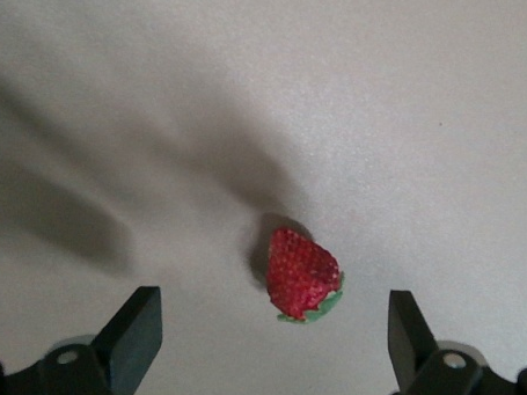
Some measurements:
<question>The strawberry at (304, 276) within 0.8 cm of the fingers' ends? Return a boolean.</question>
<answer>false</answer>
